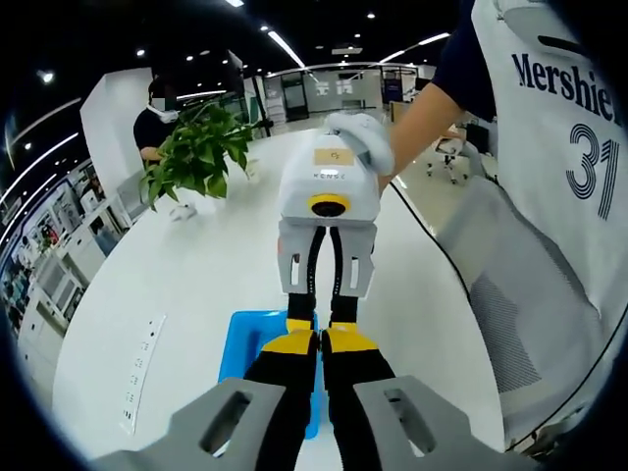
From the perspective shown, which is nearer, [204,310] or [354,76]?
[204,310]

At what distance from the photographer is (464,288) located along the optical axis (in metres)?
0.297

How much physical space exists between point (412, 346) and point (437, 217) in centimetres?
170.1

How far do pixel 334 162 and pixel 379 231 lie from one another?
34.3cm

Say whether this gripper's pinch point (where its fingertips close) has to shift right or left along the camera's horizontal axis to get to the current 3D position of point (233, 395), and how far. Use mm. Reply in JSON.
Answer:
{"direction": "left", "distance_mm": 30}

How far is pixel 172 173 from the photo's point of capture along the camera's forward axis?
1.511ft

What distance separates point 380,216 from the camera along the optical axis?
1.581 feet

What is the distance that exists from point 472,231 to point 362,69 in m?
6.624

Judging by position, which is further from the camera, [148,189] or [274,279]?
[148,189]

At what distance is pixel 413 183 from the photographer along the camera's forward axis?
2155 mm

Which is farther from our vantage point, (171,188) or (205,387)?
(171,188)

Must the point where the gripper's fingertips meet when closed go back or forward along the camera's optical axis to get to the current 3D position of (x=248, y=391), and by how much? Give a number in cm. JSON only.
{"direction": "back", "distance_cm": 6.6}

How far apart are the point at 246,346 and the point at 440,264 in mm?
363

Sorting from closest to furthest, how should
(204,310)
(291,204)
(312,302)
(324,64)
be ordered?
(291,204) → (312,302) → (204,310) → (324,64)

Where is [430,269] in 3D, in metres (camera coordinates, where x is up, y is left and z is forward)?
(-0.060, -0.206, 0.337)

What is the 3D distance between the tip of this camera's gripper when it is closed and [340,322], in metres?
0.048

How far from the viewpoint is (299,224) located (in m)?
0.181

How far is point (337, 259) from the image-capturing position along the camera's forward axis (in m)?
0.183

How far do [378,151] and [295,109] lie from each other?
22.214 ft

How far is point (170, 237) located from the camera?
22.02 inches

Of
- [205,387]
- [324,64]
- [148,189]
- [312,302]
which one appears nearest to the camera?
[312,302]

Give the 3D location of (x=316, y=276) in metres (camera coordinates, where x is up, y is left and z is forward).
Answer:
(-0.071, 0.002, 0.371)

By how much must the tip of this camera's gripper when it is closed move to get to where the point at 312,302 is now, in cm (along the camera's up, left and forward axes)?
(0.3, 0.8, 5.2)

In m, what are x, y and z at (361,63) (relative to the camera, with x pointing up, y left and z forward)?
(5.139, -1.299, 4.436)

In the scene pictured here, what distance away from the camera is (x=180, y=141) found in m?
0.455

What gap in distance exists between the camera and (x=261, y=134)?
1823 millimetres

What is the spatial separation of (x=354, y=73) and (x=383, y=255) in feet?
21.722
